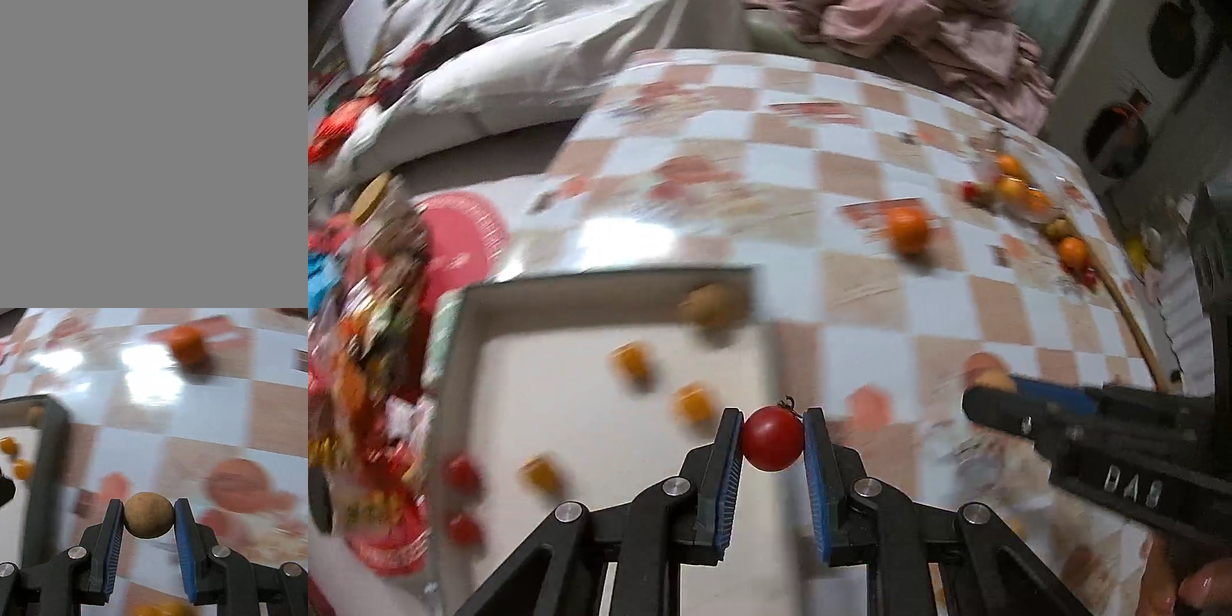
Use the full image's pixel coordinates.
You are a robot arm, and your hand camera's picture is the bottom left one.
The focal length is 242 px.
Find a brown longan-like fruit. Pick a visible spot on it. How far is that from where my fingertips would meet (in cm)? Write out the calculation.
Where the fingertips would meet: pixel (149, 512), depth ≈ 12.9 cm
Brown longan-like fruit: pixel (149, 514), depth ≈ 10.6 cm
Ahead = object depth - fingertip depth = 10.6 - 12.9 = -2.3 cm
Right of the fingertips ≈ 0.0 cm
Down from the fingertips ≈ -0.5 cm
Straight-line distance = sqrt(ahead^2 + right^2 + down^2) = sqrt((-2.3)^2 + 0.0^2 + (-0.5)^2) = 2.4 cm
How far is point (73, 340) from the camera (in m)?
0.283
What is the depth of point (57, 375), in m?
0.272
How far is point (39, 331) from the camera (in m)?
0.322
